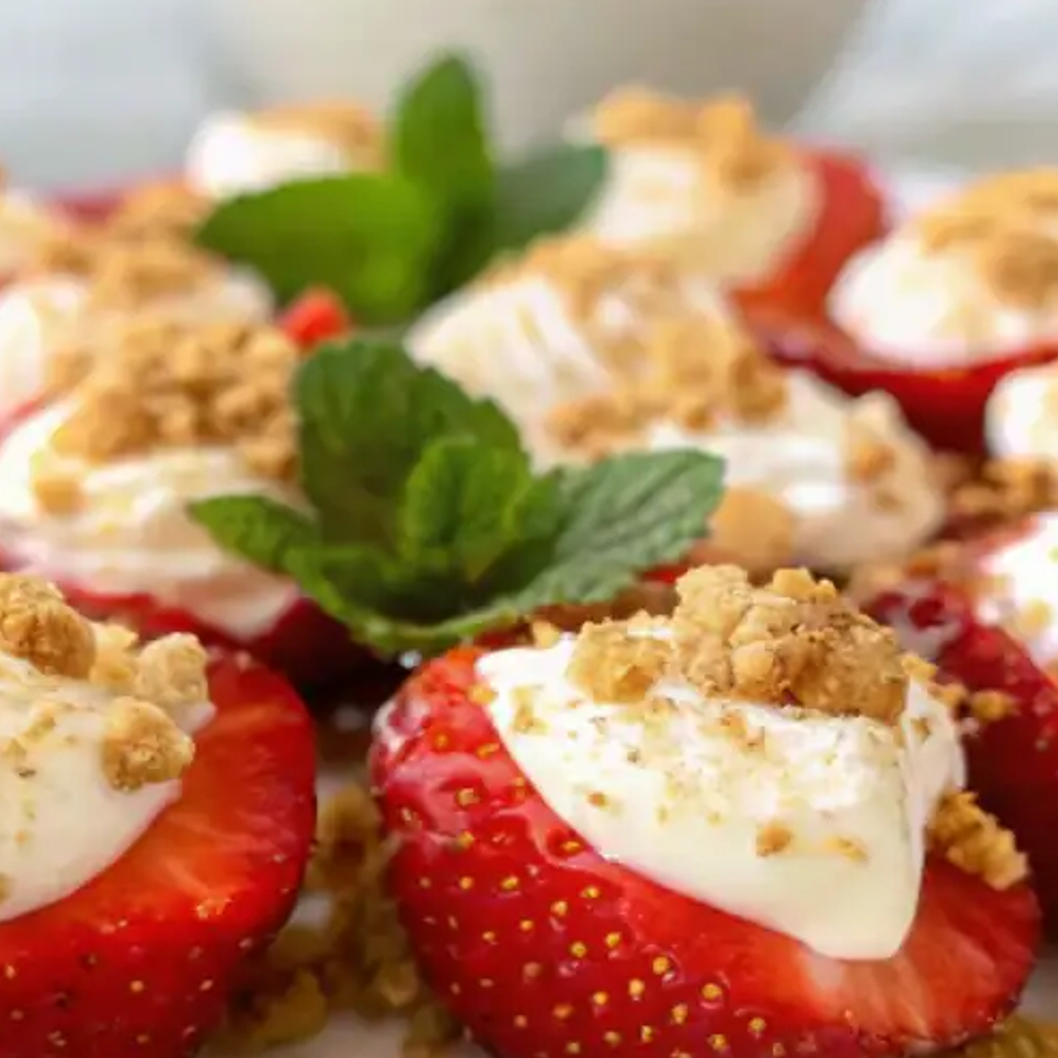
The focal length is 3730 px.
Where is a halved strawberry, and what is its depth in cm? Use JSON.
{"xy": [5, 981], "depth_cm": 26.7}
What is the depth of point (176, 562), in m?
0.321
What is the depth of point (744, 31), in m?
0.453
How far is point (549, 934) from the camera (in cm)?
27.4
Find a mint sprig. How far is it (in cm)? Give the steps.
Location: (448, 508)
Edges: (198, 504), (701, 534)
Apparent size = sqrt((701 - 198)**2 + (534 - 504)**2) = 504 px
Real size ~ 4.2 cm
Distance = focal length * real size / apparent size = 3730 * 4.2 / 504 = 31.1 cm
